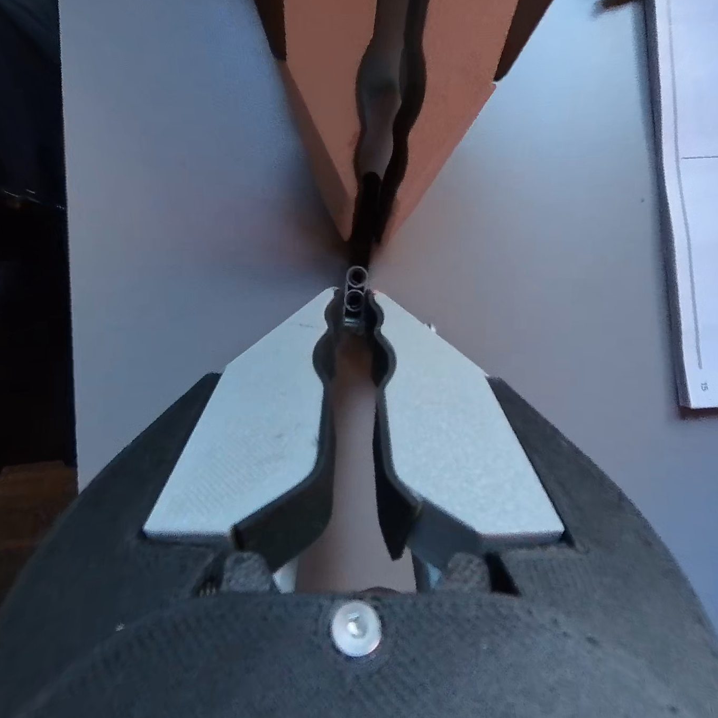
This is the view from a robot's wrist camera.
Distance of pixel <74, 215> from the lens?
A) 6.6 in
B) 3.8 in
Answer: A
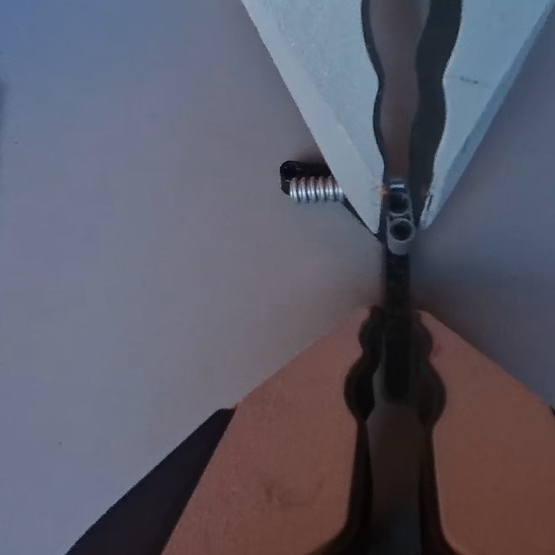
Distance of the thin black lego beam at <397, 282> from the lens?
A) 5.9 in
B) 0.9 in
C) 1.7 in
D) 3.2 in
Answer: A
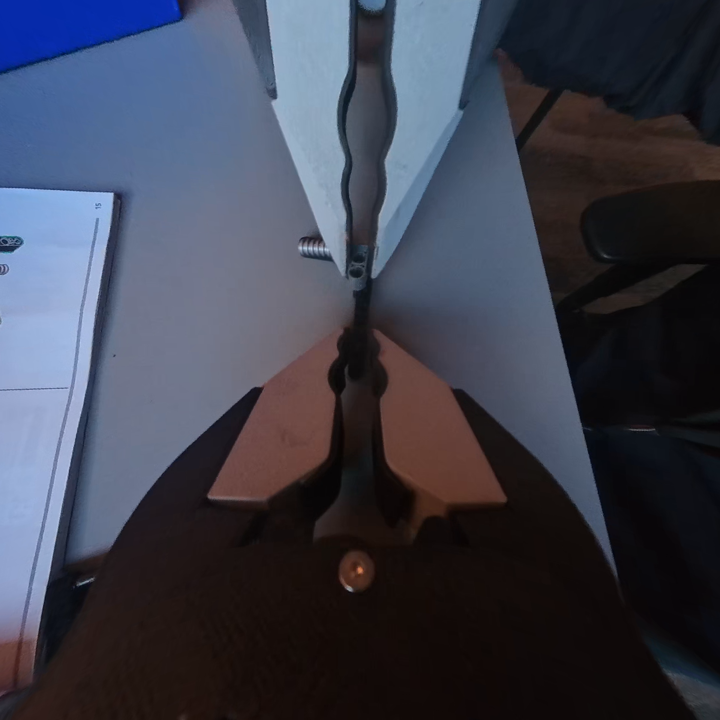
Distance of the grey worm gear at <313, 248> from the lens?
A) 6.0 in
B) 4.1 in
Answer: A
